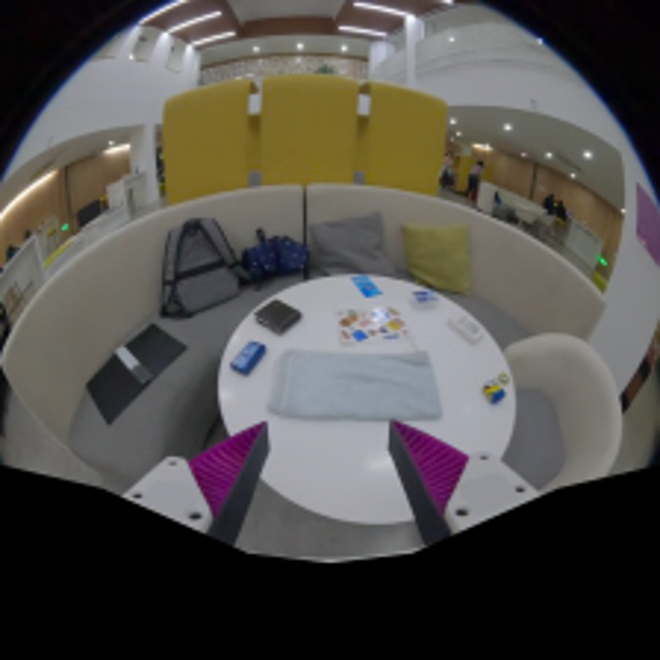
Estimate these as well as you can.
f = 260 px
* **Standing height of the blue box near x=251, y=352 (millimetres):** 25
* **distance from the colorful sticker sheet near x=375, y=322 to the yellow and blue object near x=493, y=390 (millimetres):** 397
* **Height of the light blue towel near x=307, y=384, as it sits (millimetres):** 20
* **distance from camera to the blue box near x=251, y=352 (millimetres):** 628
